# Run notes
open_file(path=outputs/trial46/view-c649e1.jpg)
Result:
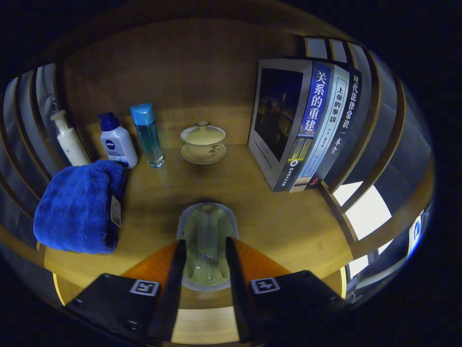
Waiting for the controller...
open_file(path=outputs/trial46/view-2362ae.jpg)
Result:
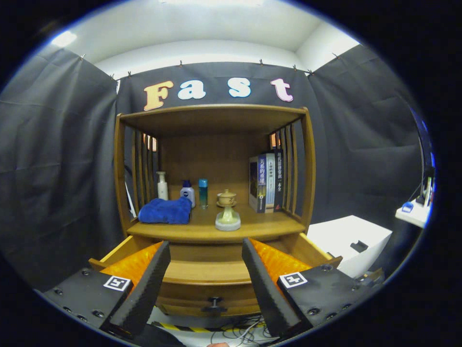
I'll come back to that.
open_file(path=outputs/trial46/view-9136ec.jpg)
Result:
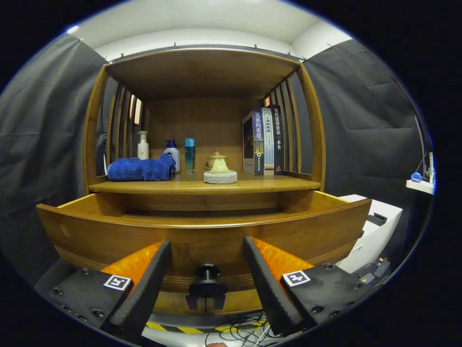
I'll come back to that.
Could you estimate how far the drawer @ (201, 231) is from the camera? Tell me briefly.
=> The camera is 0.141 m from the drawer @ (201, 231).
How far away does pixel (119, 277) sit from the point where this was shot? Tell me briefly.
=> 0.054 m, roughly.
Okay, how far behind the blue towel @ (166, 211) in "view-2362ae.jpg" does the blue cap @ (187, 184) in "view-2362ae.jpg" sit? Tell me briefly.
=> Approximately 0.216 m.
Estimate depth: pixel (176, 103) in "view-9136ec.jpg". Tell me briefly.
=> It's 0.590 m away.
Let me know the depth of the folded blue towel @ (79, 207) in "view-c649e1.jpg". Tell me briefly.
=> That's 0.126 m.
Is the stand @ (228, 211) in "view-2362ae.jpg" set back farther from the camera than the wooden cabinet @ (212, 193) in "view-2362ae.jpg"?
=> Nope
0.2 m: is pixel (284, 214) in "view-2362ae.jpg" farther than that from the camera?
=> Yep
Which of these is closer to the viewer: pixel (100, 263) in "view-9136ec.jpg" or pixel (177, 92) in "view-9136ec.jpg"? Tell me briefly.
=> That's pixel (100, 263) in "view-9136ec.jpg".
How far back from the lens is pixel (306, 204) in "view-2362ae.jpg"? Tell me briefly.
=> Its depth is about 0.420 m.
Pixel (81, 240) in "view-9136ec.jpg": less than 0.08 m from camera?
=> Nope
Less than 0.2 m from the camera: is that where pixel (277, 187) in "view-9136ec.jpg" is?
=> Nope
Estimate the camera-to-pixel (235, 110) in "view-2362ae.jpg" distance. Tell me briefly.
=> 0.415 m from the camera.
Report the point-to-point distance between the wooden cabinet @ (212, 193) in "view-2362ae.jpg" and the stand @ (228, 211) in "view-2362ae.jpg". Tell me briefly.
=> 0.299 m or so.
